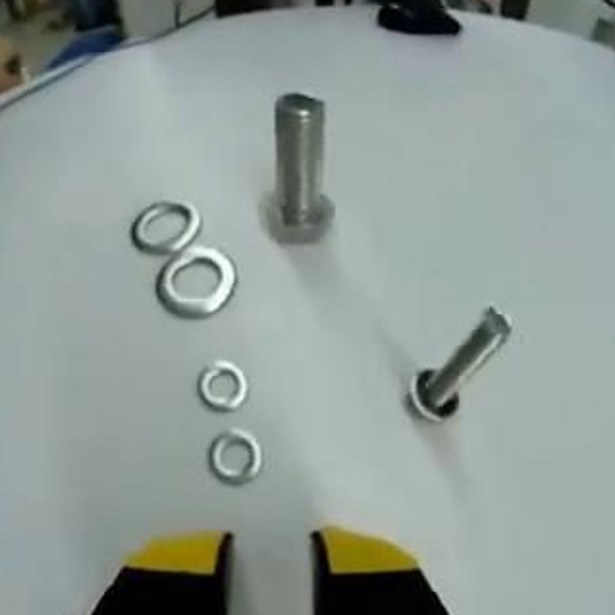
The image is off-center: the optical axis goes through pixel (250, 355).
> Using a camera-centered coordinate system with x right, y down, z forward, where is the silver bolt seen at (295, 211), in centimeters?
(1.7, -6.2, 17.1)
> Estimate where the small washer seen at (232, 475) is relative to the camera in 3D, returning x, y, z in centimeters with axes x right, y down, z forward.
(-0.8, 4.3, 13.9)
